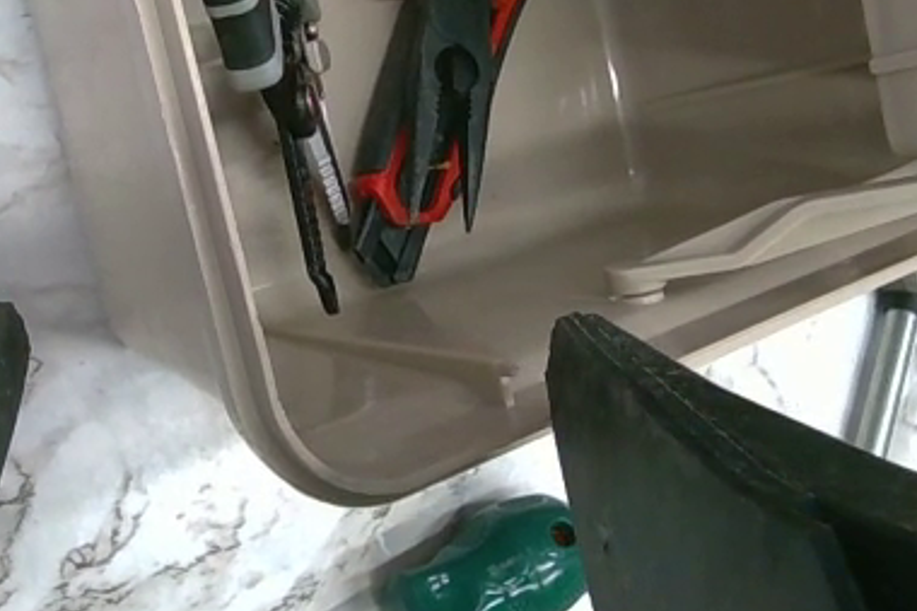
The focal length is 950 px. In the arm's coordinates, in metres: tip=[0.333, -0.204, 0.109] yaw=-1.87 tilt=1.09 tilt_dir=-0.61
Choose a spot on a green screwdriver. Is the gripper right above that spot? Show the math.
Green screwdriver: at (481, 583)
Where the gripper would land: (160, 339)
Offset right in the picture: about 0.094 m
Offset up in the picture: about -0.063 m
Picture right, in the arm's axes = (cos(yaw), sin(yaw)) = (cos(-1.87), sin(-1.87)) = (-0.295, -0.956)
Picture up, in the arm's axes = (-sin(yaw), cos(yaw)) = (0.956, -0.295)
Move = offset right * picture right + offset up * picture up = 0.094 * (-0.295, -0.956) + (-0.063) * (0.956, -0.295) = (-0.088, -0.071) m
Goal = tip + move = (0.333, -0.204) + (-0.088, -0.071) = (0.245, -0.275) m
Distance to move = sqrt((-0.088)^2 + (-0.071)^2) = 0.113 m
Lined up (within 0.02 m)? 0.113 >= 0.02, so no
